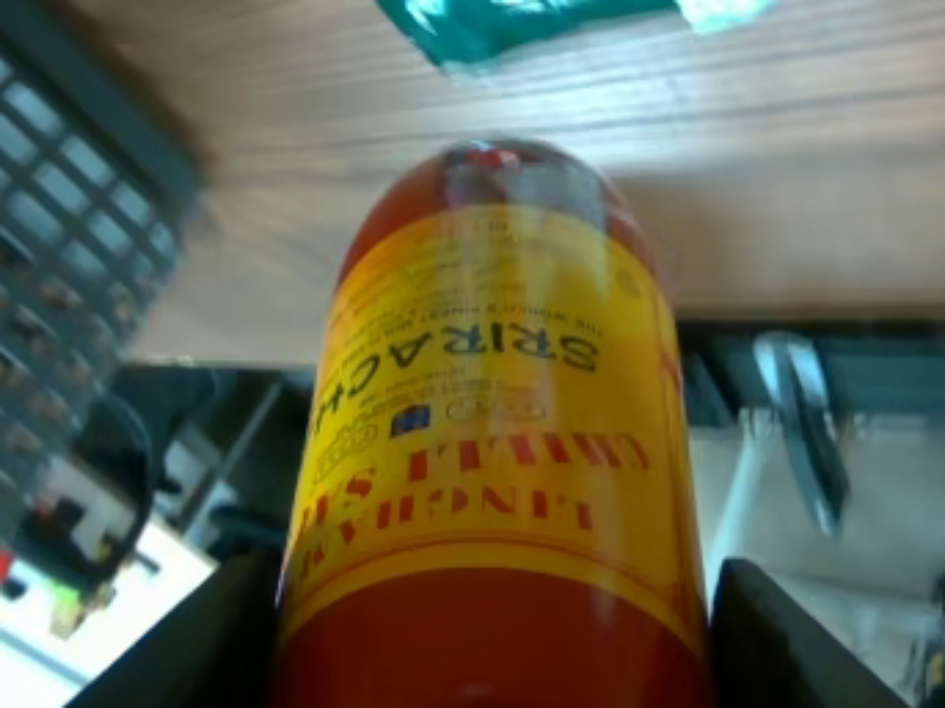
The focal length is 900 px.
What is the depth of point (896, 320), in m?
0.390
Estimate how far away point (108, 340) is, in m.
0.471
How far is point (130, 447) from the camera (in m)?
1.891
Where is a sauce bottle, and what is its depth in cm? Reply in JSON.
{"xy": [491, 643], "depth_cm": 7.3}
